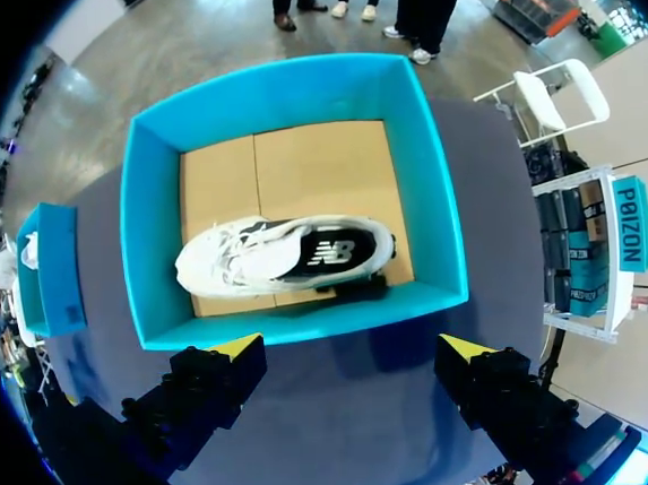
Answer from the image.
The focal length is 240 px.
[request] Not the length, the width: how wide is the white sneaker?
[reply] About 2.8 inches.
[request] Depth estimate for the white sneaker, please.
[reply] About 8.7 inches.
